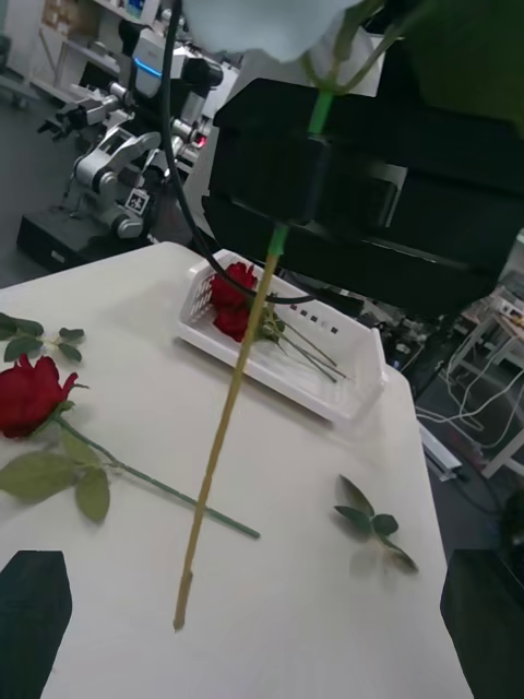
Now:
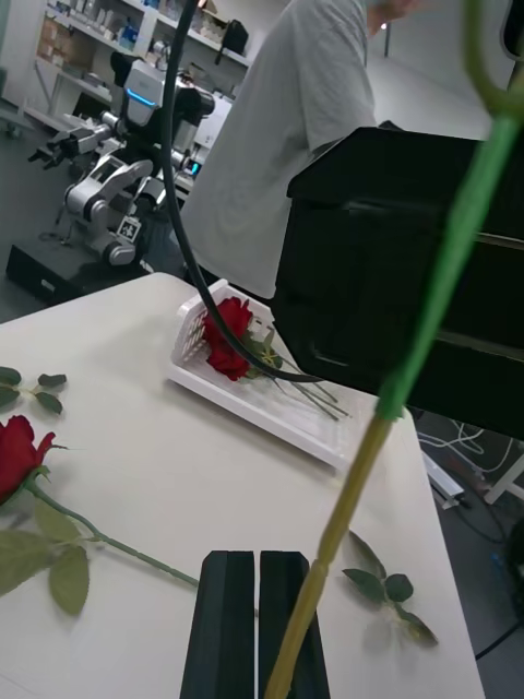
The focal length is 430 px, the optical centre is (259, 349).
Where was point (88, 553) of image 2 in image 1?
[108, 476]
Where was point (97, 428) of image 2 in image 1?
[113, 376]
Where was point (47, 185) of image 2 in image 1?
[55, 157]
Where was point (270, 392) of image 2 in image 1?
[273, 354]
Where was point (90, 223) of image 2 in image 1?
[98, 195]
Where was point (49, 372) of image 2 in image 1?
[68, 327]
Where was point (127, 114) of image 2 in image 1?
[135, 84]
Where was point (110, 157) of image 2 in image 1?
[118, 129]
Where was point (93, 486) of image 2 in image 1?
[111, 424]
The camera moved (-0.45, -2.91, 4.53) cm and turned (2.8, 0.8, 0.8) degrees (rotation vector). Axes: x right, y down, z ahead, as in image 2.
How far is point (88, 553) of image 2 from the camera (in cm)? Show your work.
Match in image 1: (108, 476)
Lens distortion: small
With the camera's turn undone = (108, 476) rotated by (-2.8, -0.8, -0.8) degrees = (101, 502)
Parallax in y = 502 - 553 = -51 px
Pixels from centre = 502 - 349 = 153 px
Depth = (focal length * move down - pixels from centre * move ahead) / parallax = (430 * (-2.91) - 153 * 4.53) / (-51) = (-1251.3 - 693.09) / (-51) = -1944.39 / (-51) = 38.1 cm
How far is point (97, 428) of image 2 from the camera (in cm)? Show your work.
Match in image 1: (113, 376)
Lens distortion: small
With the camera's turn undone = (113, 376) rotated by (-2.8, -0.8, -0.8) degrees = (106, 399)
Parallax in y = 399 - 428 = -29 px
Pixels from centre = 399 - 349 = 50 px
Depth = (focal length * move down - pixels from centre * move ahead) / parallax = (430 * (-2.91) - 50 * 4.53) / (-29) = (-1251.3 - 226.5) / (-29) = -1477.8 / (-29) = 51.0 cm
